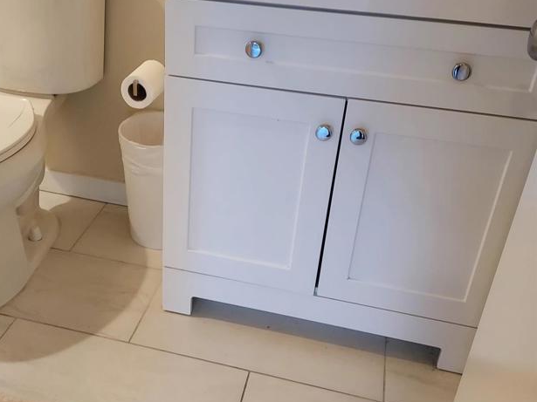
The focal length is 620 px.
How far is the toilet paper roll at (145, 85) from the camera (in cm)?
140.2
